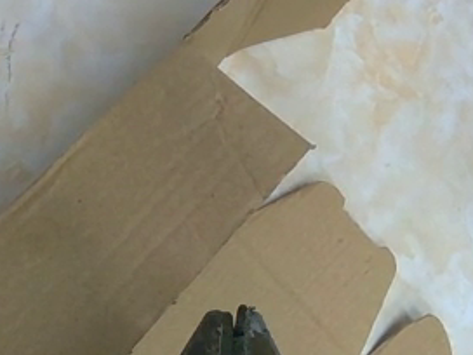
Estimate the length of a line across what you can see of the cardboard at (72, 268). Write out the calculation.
Real size ~ 4.8 cm
Endpoints: (12, 205), (140, 339)
Size in the image = sqrt((140 - 12)**2 + (339 - 205)**2) = 185 px
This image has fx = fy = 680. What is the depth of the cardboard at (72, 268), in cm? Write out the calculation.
Distance from the camera = focal length * real size / size in the image = 680 * 4.8 / 185 = 17.6 cm
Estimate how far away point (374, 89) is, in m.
0.33
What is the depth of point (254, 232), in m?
0.29
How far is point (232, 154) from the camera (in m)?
0.19
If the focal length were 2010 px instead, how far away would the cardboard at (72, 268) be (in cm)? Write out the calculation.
Distance from the camera = focal length * real size / size in the image = 2010 * 4.8 / 185 = 52.2 cm
